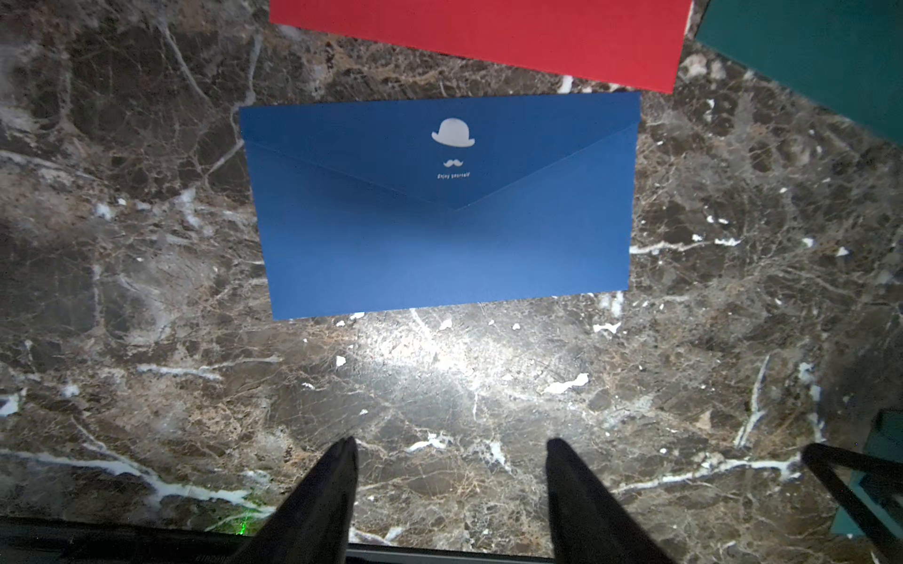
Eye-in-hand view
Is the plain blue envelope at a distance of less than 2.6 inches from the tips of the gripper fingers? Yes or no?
no
